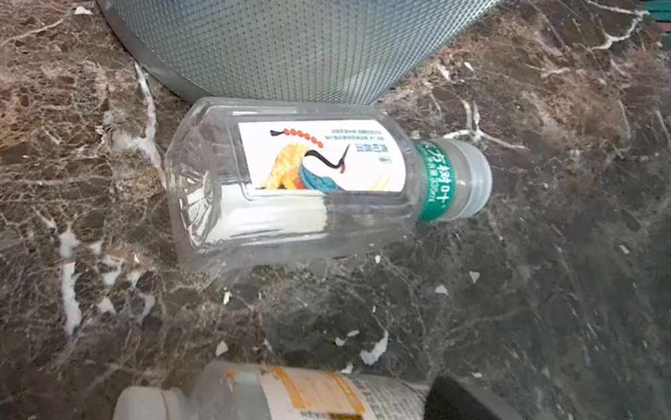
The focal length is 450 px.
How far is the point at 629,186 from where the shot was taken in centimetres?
43.2

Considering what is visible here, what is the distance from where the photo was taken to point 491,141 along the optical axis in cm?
36.1

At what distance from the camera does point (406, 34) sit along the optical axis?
0.668ft

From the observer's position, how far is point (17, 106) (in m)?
0.175

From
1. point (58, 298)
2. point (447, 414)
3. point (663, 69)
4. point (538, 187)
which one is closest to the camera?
point (447, 414)

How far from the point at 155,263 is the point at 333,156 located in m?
0.089

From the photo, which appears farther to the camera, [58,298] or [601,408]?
[601,408]

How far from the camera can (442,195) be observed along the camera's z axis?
9.51 inches

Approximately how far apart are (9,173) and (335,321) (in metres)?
0.163

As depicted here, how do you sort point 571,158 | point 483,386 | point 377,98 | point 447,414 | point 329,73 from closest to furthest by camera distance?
point 447,414 → point 329,73 → point 483,386 → point 377,98 → point 571,158

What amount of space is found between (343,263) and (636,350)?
20.6 cm

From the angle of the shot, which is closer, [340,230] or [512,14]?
[340,230]

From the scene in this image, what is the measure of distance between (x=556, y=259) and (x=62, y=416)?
0.304m

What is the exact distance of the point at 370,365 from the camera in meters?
0.239

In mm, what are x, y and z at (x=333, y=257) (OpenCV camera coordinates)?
(-3, 21, 242)

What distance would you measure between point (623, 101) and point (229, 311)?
435 millimetres

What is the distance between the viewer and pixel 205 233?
0.169 metres

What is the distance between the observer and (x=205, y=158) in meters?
0.166

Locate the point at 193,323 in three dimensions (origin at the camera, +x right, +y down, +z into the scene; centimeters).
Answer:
(-6.1, 4.5, 19.4)

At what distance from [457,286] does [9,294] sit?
0.756ft

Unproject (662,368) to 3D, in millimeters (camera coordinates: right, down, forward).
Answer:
(190, 85, 360)

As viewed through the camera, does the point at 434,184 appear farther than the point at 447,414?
Yes

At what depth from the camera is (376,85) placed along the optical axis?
0.815ft
